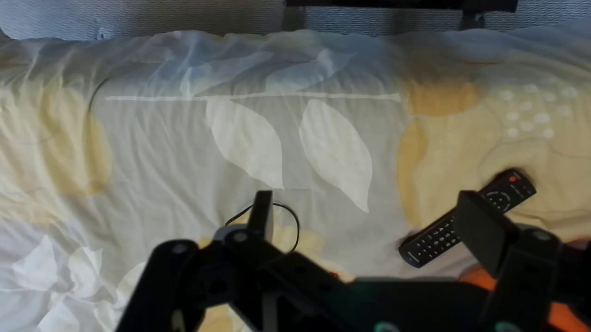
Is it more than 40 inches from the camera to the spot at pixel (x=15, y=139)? no
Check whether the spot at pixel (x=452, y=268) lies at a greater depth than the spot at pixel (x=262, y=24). no
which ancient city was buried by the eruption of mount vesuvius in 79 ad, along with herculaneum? pompeii was buried by that eruption.
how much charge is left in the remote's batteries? i can't tell the battery charge from a photo.
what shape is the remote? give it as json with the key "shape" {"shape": "long rectangle"}
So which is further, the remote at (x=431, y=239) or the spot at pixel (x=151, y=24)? the spot at pixel (x=151, y=24)
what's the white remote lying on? the remote is actually black, and it's lying on a patterned fabric.
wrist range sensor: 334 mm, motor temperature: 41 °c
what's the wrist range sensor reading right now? 334 mm
